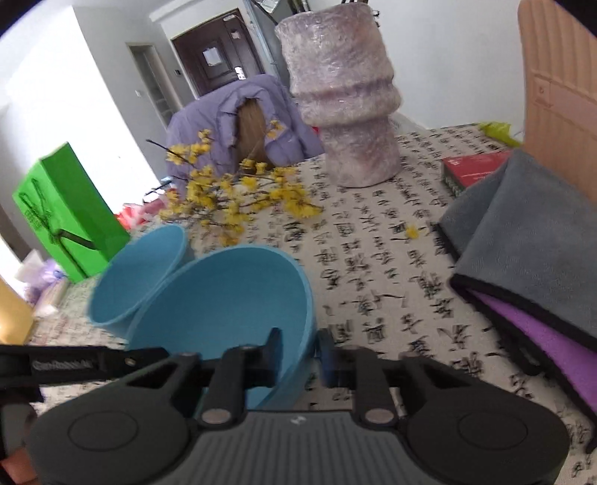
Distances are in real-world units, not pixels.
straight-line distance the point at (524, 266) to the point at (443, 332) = 8 centimeters
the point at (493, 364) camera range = 15 centimeters
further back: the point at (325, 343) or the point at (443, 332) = the point at (443, 332)
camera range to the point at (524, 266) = 15 centimeters
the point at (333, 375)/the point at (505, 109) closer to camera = the point at (333, 375)
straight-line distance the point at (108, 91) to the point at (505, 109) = 303 centimeters
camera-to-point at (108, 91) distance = 179 centimeters
